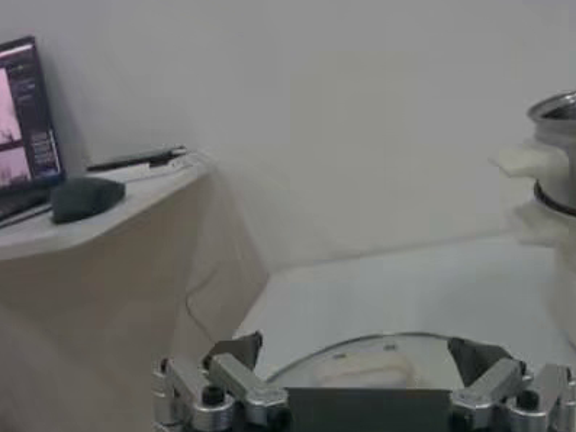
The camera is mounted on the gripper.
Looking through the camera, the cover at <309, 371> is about 52.1 cm away.
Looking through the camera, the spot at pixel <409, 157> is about 72.4 cm away.
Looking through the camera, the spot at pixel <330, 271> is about 75.8 cm away.
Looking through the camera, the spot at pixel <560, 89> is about 63.9 cm away.
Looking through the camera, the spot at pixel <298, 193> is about 79.1 cm away.
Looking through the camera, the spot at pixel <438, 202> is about 73.1 cm away.
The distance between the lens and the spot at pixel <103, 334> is 97.1 cm.
